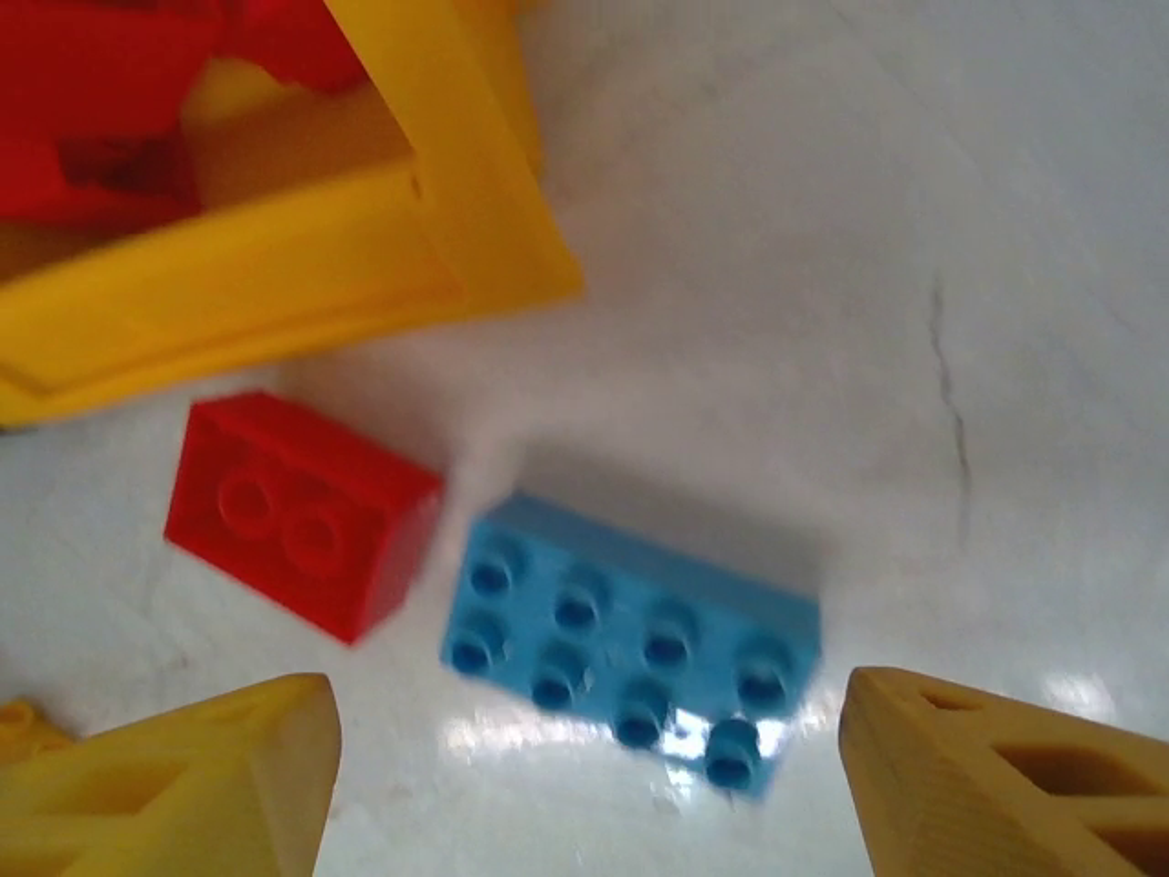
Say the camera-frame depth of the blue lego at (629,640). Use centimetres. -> In this image, the depth of the blue lego at (629,640) is roughly 12.3 cm.
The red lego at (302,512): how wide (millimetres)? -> A gripper closing on the red lego at (302,512) needs an opening of about 51 mm.
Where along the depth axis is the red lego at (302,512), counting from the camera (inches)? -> The red lego at (302,512) appears at a camera distance of 5.4 in.
